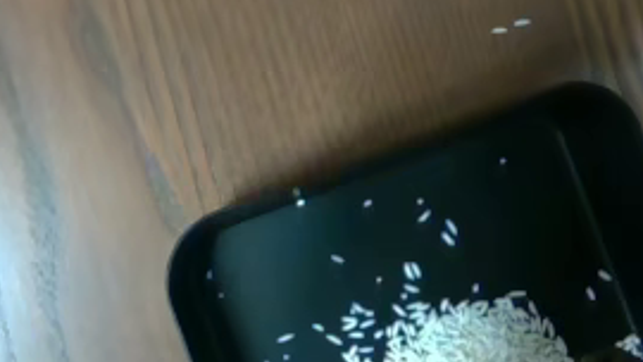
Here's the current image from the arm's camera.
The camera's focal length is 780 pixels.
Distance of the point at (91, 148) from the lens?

approximately 30.5cm

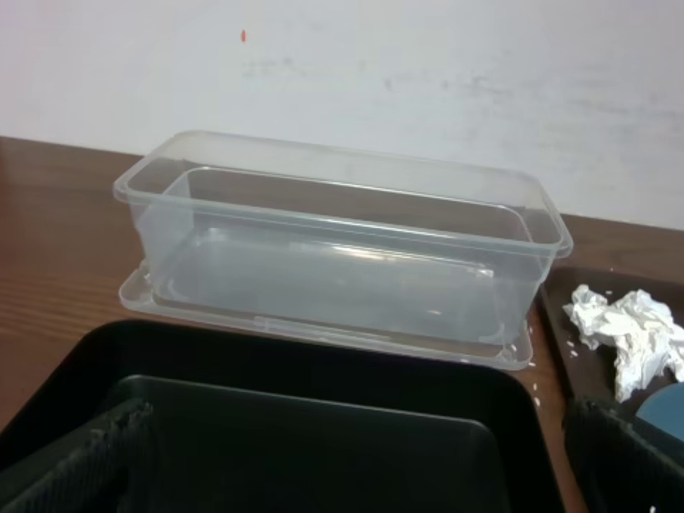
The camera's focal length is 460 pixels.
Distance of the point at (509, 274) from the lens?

approximately 31.5cm

